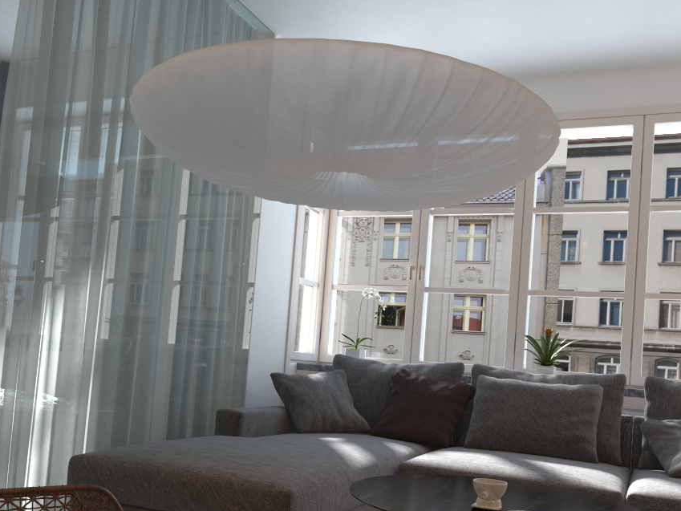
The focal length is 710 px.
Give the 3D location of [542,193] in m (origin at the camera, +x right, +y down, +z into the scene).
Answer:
(16.79, -5.07, 59.70)

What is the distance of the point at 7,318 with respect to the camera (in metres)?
2.63

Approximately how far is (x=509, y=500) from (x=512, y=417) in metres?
1.69

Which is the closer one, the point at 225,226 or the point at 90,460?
the point at 90,460

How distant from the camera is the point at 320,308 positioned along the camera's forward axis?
505 cm

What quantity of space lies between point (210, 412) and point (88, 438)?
911mm

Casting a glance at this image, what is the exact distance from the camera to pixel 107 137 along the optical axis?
10.3ft

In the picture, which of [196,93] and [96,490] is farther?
[196,93]

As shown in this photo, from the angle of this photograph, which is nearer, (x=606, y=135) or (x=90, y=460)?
(x=90, y=460)

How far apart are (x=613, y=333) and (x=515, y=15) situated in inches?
2214

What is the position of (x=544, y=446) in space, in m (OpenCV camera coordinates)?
(1.02, 0.95, 3.46)

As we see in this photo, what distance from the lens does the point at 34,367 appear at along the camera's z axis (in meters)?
2.73

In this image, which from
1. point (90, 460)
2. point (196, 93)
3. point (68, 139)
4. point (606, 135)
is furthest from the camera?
point (606, 135)

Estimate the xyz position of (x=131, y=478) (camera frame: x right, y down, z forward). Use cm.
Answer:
(-75, 80, 249)

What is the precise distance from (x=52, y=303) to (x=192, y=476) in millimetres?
950

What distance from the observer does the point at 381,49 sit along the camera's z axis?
1.85m

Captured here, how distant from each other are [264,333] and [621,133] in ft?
87.4

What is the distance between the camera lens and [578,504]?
6.47 ft

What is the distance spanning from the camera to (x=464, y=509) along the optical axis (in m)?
1.78

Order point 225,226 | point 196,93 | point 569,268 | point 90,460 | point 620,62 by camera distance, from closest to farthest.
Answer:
1. point 196,93
2. point 90,460
3. point 225,226
4. point 620,62
5. point 569,268

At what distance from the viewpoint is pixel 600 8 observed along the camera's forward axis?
3.88 meters

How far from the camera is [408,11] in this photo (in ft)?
13.4

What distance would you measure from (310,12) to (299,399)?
85.7 inches
